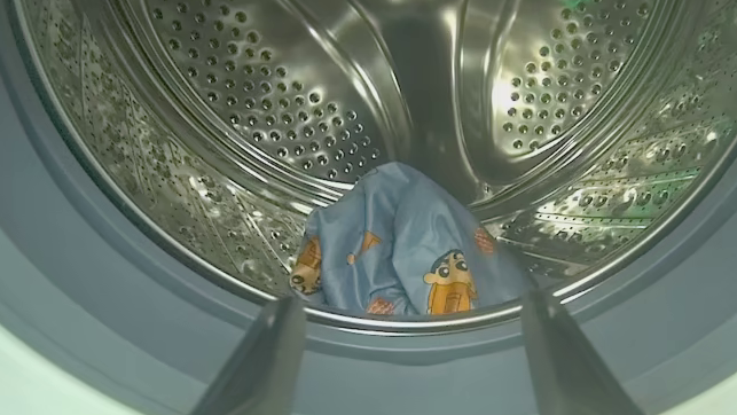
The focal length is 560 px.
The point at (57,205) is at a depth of 22 cm.
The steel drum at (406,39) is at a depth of 49 cm.
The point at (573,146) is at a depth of 53 cm.
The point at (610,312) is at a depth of 24 cm.
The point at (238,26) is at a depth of 50 cm.
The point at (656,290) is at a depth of 22 cm.
